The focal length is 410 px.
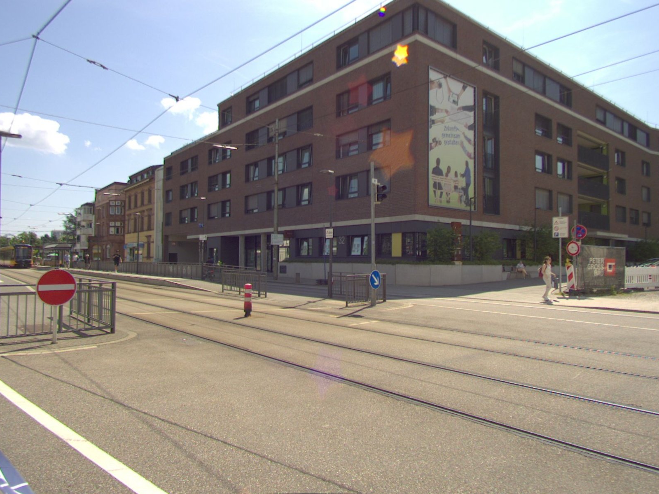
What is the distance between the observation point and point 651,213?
165 feet

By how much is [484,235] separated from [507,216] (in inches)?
247

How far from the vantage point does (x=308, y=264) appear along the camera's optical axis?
29.7 meters

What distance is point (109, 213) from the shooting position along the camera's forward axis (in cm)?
7027

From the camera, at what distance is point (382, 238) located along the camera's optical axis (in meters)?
26.3

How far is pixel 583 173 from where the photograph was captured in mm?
43250

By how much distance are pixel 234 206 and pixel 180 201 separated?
13182 millimetres

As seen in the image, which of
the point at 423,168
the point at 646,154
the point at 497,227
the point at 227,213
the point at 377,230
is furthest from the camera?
the point at 646,154

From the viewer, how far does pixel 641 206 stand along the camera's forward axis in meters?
48.4

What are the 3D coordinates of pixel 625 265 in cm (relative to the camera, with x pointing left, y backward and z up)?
(-1337, -1920, -82)

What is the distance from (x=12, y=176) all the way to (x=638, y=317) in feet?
85.1

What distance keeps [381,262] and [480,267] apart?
5773 millimetres

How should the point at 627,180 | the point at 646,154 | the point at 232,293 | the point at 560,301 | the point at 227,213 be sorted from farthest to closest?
the point at 646,154
the point at 627,180
the point at 227,213
the point at 232,293
the point at 560,301

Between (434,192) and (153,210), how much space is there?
43.5m

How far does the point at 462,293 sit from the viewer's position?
1936 cm

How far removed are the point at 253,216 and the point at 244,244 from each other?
3668 millimetres

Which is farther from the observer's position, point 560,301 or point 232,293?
point 232,293

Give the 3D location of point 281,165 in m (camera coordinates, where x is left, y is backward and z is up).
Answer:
(4.09, -34.61, 6.68)

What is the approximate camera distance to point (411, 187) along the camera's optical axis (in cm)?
2463

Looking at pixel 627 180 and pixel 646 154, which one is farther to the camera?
pixel 646 154

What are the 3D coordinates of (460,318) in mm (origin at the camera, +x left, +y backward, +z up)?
(-3316, -10588, -1766)

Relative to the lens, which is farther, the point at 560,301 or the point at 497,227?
the point at 497,227

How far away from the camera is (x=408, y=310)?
12.4m
